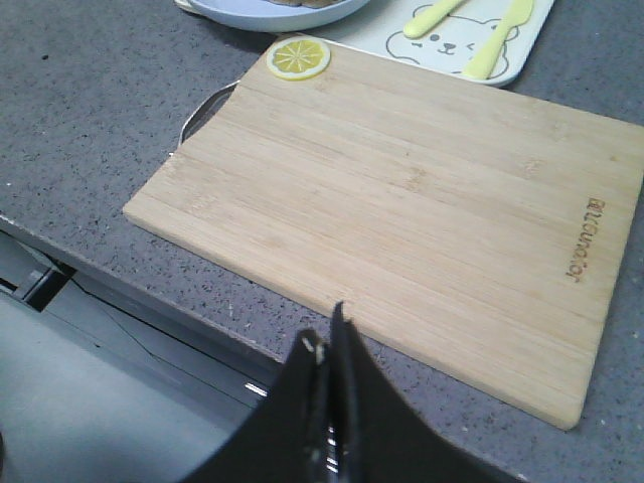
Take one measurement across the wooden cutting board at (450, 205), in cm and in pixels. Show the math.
True span ≈ 32.0 cm
Edges: (229, 100), (613, 283)
Span in pixels = sqrt((613 - 229)^2 + (283 - 100)^2) = 425 px
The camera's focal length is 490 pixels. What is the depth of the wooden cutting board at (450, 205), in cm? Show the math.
Distance = focal length * true span / span in pixels = 490 * 32.0 / 425 = 36.9 cm
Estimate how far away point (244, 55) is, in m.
0.491
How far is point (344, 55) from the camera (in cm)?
45.2
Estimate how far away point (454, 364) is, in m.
0.290
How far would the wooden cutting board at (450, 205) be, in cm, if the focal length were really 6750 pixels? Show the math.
Distance = focal length * true span / span in pixels = 6750 * 32.0 / 425 = 508.2 cm
